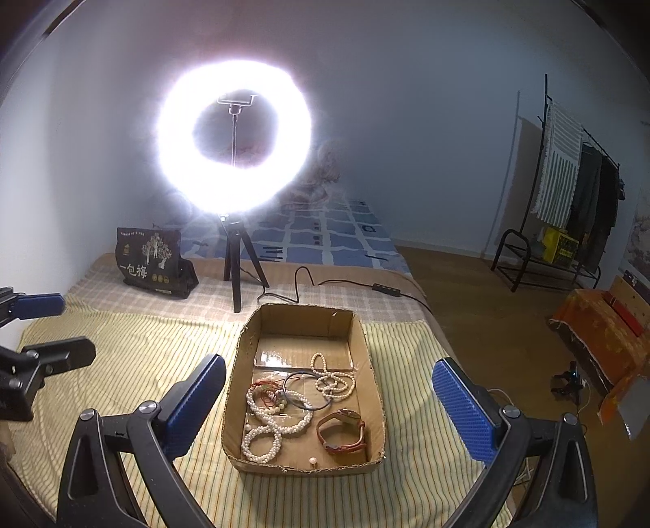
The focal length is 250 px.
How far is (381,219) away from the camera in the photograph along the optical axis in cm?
178.0

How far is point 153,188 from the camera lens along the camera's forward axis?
0.811 metres

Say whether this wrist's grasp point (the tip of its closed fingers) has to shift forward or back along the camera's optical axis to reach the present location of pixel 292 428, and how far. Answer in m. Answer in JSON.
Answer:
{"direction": "forward", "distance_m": 0.142}

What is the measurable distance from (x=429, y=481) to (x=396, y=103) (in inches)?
73.92

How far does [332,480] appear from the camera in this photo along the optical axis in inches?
8.87

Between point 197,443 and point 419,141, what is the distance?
1901 mm

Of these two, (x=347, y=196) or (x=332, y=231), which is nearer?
(x=332, y=231)

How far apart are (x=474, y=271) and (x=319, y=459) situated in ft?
5.919

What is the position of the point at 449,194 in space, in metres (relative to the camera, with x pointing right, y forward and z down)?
(0.933, 1.661, -0.672)

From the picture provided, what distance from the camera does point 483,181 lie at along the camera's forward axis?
1.576 meters

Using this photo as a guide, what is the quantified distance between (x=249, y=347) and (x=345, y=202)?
133.4 centimetres

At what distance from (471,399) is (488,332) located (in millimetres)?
1251

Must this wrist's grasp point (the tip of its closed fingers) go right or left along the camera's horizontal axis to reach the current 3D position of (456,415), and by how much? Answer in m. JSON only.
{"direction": "right", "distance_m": 0.051}

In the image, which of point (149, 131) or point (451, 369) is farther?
point (149, 131)

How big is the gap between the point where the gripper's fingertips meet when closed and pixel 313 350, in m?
0.286

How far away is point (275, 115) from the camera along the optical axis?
0.346m

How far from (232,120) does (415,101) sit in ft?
5.071

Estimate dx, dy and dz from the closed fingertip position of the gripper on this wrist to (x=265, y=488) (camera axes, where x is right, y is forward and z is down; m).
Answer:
(-0.071, 0.077, 0.198)

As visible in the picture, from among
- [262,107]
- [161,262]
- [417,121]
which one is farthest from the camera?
[417,121]

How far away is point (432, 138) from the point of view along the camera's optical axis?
1.449 meters

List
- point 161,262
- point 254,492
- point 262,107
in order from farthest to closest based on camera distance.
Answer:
point 161,262, point 262,107, point 254,492

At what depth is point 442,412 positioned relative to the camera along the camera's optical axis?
313 millimetres

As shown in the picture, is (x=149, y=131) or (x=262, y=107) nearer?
(x=262, y=107)

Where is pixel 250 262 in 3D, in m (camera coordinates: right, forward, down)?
(-0.210, 0.660, -0.054)

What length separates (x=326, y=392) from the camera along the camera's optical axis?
0.337m

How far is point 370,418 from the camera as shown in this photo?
0.276 metres

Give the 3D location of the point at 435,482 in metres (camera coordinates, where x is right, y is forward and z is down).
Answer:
(0.136, 0.217, 0.252)
